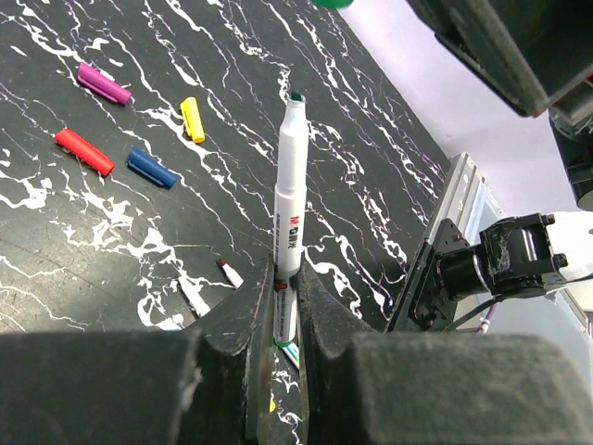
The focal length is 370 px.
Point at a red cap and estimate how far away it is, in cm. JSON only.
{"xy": [67, 138], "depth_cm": 25.8}
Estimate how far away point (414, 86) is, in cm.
63.0
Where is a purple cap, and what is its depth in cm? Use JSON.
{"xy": [89, 76], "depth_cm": 28.4}
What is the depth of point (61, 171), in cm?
25.8
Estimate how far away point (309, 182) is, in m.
0.408
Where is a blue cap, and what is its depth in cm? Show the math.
Position in the image: (141, 162)
Edges: (130, 155), (174, 183)
Apparent size = sqrt((174 - 130)^2 + (183 - 155)^2) = 52 px
Physical size: about 3.9 cm
Depth = focal length * physical size / apparent size = 370 * 3.9 / 52 = 27.8 cm
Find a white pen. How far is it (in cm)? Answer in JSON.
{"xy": [293, 144], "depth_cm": 10.1}
